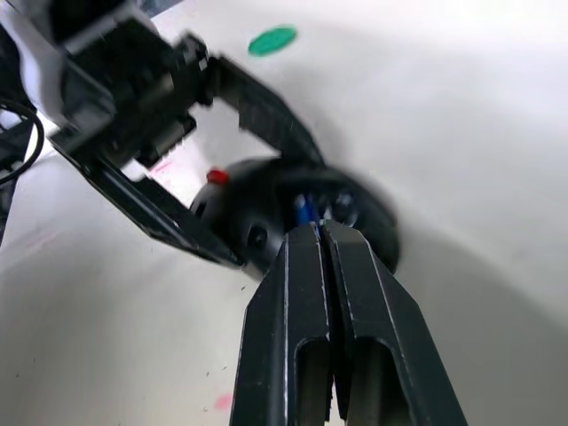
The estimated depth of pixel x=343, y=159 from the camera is twenty centimetres.
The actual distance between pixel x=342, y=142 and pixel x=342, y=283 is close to fifteen centimetres.
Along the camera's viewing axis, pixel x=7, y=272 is twenty-five centimetres out.
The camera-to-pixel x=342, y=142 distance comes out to twenty-one centimetres.
